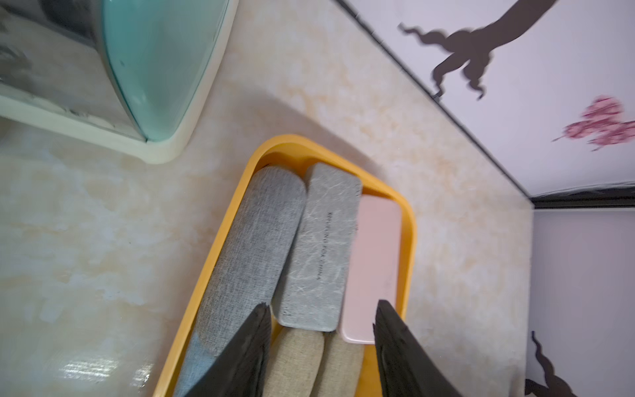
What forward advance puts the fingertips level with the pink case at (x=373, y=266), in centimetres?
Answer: 13.7 cm
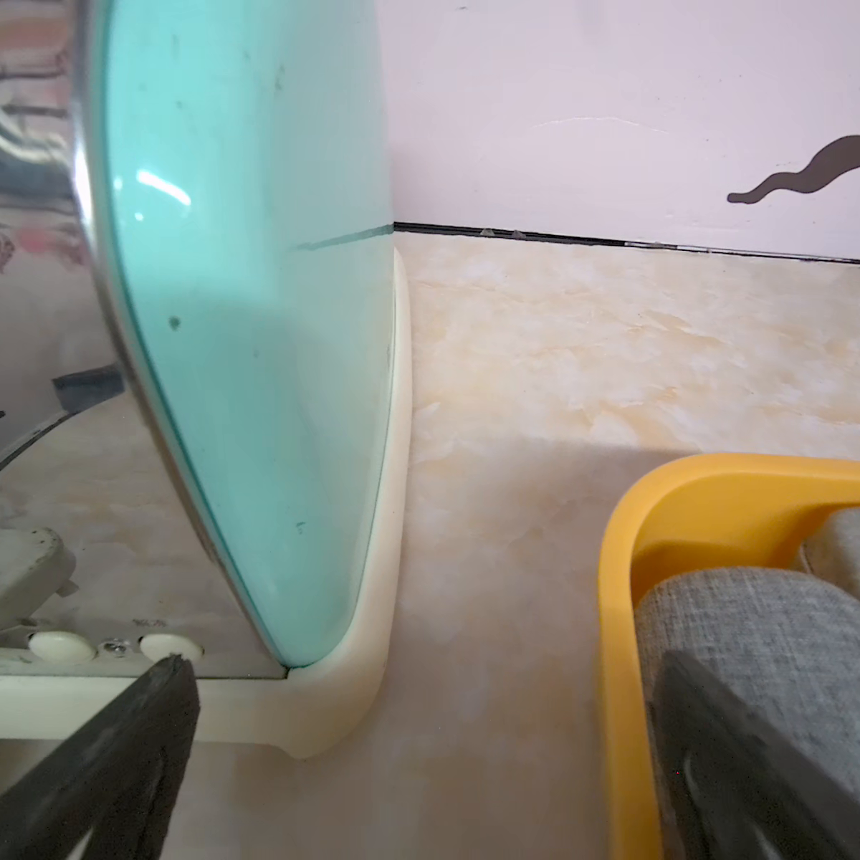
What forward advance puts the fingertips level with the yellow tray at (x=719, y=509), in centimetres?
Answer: 5.4 cm
